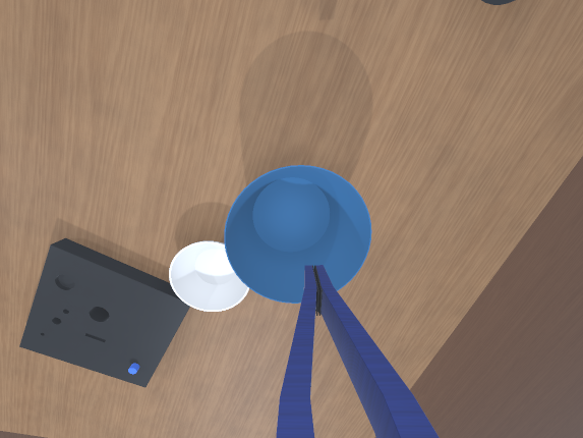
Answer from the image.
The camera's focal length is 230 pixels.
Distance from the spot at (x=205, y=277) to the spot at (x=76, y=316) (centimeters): 17 cm
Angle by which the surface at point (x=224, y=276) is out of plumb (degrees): 89°
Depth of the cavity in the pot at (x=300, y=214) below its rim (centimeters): 8 cm
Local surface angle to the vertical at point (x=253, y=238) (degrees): 18°
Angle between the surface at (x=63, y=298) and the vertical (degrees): 90°
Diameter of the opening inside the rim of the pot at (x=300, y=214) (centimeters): 13 cm
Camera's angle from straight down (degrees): 17°
